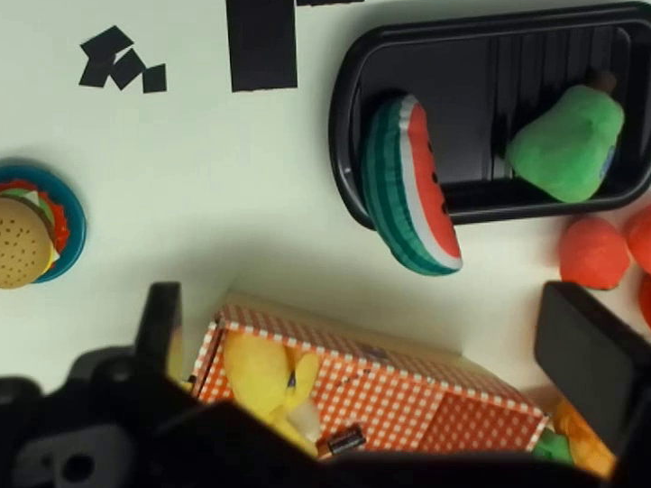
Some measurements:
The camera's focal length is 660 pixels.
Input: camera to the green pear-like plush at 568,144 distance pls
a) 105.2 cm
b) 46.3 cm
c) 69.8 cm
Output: b
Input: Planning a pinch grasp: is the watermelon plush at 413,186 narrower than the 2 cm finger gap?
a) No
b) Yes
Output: a
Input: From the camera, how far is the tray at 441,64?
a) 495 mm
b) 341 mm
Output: a
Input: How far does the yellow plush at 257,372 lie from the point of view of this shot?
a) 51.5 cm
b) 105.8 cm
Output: a
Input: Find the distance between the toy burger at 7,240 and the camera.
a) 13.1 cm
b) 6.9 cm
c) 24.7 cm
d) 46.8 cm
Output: d
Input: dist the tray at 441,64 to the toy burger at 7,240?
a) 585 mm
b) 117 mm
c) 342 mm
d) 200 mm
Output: c
